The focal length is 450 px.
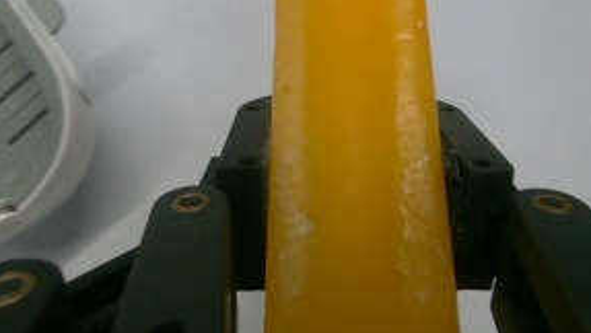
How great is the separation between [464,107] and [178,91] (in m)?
0.141

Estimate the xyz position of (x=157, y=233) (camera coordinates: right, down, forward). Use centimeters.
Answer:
(-2.1, 1.0, 7.1)

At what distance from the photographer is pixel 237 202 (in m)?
0.085

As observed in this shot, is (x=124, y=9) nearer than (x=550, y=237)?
No

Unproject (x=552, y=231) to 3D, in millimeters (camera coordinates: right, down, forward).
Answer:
(40, 10, 68)

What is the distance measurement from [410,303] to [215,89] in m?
0.167

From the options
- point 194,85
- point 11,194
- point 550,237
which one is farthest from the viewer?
point 194,85

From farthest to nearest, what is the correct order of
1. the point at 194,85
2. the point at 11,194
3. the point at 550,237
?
the point at 194,85, the point at 11,194, the point at 550,237

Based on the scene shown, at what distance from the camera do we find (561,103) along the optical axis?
0.720 ft

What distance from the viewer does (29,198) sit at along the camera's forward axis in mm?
154

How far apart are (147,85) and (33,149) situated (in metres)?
0.063

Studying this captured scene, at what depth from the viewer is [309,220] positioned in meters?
0.076

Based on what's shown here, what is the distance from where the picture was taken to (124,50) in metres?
0.221

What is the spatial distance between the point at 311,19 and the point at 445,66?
0.507 ft

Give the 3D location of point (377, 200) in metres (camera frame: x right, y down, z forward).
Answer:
(0.014, 0.006, 0.077)

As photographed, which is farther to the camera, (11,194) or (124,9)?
(124,9)

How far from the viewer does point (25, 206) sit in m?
0.154

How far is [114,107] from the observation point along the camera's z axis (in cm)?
21.4

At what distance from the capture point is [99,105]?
0.701 feet

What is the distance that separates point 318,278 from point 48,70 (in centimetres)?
13.2

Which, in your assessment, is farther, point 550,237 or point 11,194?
point 11,194

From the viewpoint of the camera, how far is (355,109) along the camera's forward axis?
8.2 centimetres
